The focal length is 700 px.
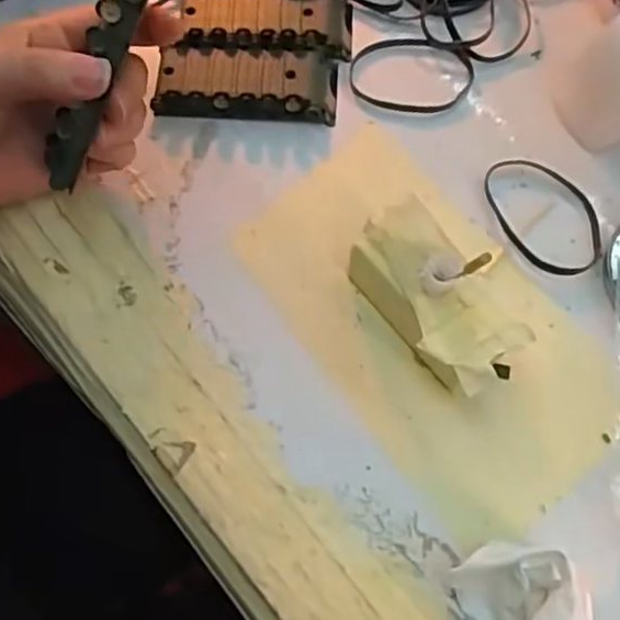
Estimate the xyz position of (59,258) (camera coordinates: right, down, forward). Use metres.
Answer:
(-0.123, -0.025, 0.338)

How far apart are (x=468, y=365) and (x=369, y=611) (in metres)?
0.109

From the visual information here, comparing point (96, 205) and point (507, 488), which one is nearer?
point (507, 488)

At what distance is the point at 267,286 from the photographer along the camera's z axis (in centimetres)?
34.1

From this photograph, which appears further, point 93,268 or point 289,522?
point 93,268

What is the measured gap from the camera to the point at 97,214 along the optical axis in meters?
0.353

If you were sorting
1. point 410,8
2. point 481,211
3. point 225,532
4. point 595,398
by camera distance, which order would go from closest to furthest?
1. point 225,532
2. point 595,398
3. point 481,211
4. point 410,8

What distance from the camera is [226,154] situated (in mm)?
372

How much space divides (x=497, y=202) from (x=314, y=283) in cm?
10.4

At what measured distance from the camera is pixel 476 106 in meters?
0.386

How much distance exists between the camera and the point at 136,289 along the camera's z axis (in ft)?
1.106

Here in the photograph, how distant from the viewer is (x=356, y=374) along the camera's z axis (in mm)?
325

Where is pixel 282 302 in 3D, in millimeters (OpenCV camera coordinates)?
(-13, -4, 338)

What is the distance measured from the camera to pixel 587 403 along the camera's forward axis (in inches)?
12.72

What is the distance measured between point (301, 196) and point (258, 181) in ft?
0.083

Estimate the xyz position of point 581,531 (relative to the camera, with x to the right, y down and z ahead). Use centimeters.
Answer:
(11.5, 9.5, 30.2)

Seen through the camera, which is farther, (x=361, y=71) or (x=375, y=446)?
(x=361, y=71)

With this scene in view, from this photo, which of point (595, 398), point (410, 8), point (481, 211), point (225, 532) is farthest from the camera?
point (410, 8)

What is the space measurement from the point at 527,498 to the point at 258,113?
0.234 m

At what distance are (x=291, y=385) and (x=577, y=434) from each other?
13.0cm

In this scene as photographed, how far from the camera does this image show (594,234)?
0.359 m

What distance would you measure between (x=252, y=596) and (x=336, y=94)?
0.260m

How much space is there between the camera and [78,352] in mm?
322
